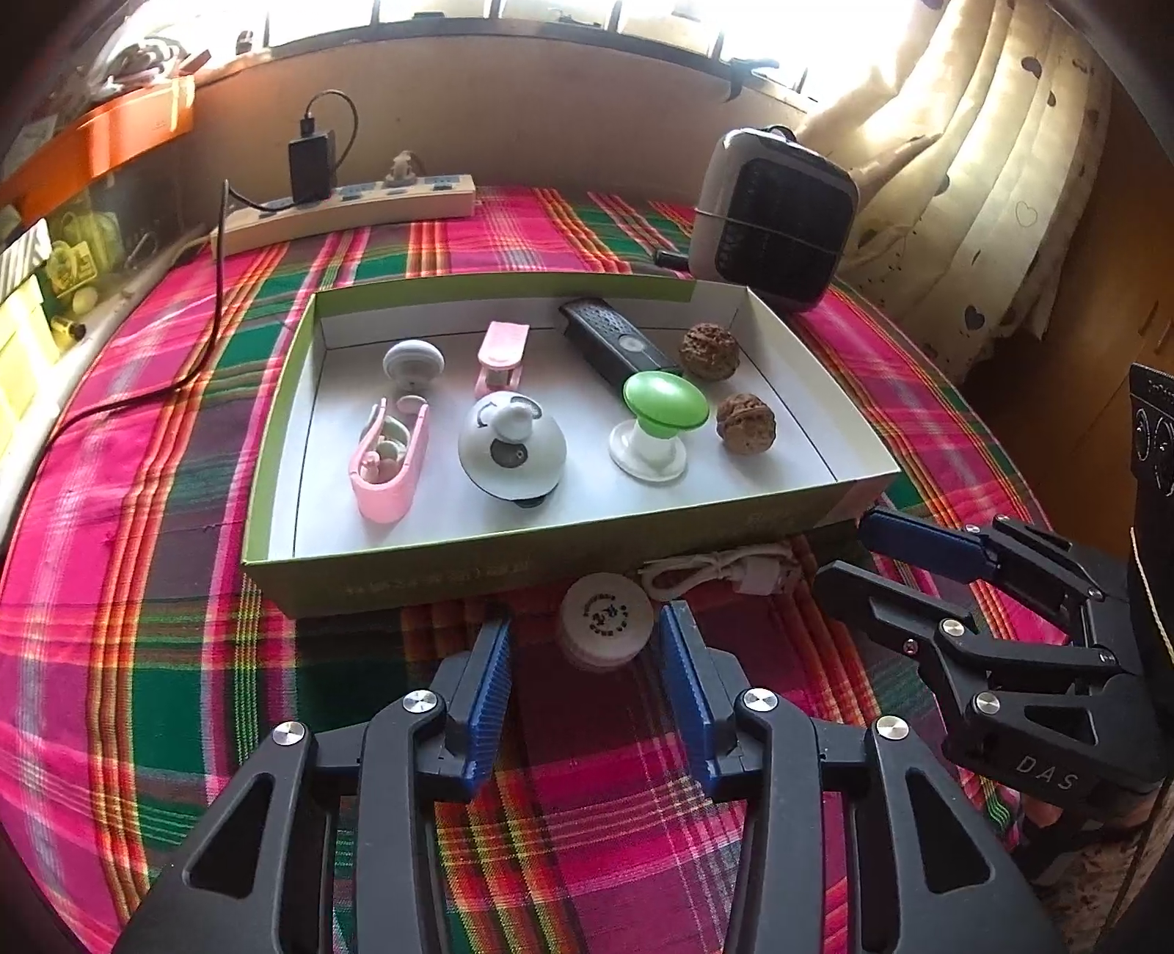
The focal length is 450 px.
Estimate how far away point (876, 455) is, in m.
0.173
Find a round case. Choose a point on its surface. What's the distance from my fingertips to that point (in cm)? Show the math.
Where the fingertips would meet: pixel (586, 617), depth ≈ 13.1 cm
Round case: pixel (606, 618), depth ≈ 12.3 cm
Ahead = object depth − fingertip depth = 12.3 − 13.1 = -0.8 cm
Right of the fingertips ≈ 0.6 cm
Down from the fingertips ≈ -0.1 cm
Straight-line distance = √(ahead² + right² + down²) = √((-0.8)² + 0.6² + (-0.1)²) = 1.0 cm
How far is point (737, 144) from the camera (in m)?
0.218
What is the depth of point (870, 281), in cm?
60.0
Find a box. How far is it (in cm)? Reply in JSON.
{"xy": [441, 566], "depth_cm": 11.4}
